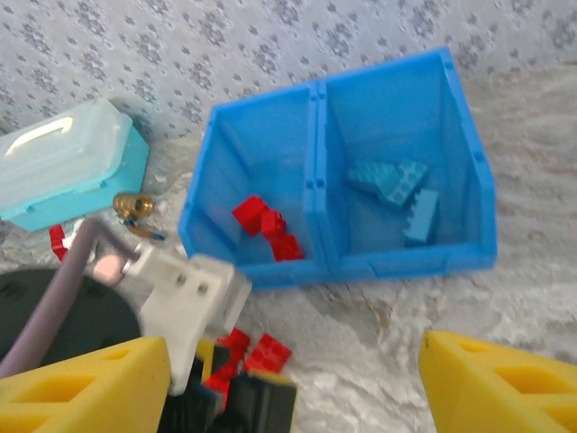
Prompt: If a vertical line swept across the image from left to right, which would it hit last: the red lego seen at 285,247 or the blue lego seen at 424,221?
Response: The blue lego.

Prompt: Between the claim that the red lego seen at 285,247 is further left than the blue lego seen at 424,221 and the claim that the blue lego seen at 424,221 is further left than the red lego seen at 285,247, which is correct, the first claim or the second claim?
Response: The first claim.

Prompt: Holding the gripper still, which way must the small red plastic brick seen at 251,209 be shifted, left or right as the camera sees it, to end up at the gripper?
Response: Right.

